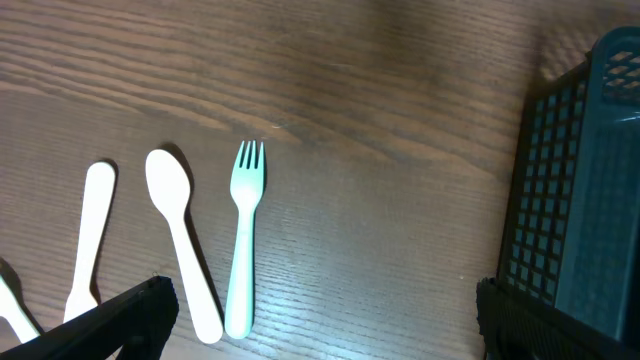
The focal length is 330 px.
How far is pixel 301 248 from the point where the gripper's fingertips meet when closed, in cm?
17.3

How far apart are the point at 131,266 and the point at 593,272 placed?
0.376 metres

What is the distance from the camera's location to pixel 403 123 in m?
0.265

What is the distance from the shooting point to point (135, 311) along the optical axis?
0.256ft

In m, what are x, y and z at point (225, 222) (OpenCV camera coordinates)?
(-0.080, 0.034, 0.267)

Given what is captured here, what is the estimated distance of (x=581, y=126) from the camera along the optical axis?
0.182m

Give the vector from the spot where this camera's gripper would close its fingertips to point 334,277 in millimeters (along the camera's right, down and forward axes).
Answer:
(11, 45, 170)

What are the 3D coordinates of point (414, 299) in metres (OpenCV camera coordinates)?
(0.075, 0.097, 0.264)

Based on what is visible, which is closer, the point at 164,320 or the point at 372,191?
the point at 164,320

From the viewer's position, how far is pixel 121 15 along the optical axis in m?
0.269

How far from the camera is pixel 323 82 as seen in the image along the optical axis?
0.266 meters

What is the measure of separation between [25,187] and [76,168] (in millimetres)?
46

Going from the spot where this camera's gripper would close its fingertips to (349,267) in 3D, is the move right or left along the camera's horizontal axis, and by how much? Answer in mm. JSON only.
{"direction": "right", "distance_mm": 23}

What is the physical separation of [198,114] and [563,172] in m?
0.265

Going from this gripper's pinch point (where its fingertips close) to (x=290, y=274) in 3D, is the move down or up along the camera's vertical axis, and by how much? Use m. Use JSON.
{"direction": "down", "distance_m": 0.043}

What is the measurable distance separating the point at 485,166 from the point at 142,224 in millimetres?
286

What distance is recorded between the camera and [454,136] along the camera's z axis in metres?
0.264

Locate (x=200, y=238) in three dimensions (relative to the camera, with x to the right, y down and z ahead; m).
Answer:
(-0.101, 0.048, 0.267)

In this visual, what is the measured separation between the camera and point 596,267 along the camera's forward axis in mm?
257

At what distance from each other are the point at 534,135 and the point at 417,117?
3.38 inches

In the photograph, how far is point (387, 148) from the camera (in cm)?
26.5

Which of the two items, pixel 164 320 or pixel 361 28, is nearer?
pixel 164 320

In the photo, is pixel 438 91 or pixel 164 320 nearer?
pixel 164 320

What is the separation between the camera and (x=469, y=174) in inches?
10.39

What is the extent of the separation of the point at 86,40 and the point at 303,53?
18.3cm
